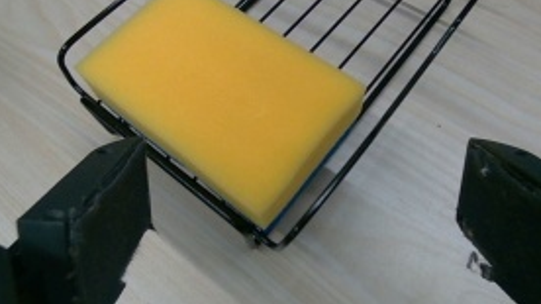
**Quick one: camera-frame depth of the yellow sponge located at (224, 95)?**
7.1 inches.

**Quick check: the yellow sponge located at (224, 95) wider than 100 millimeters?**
No.

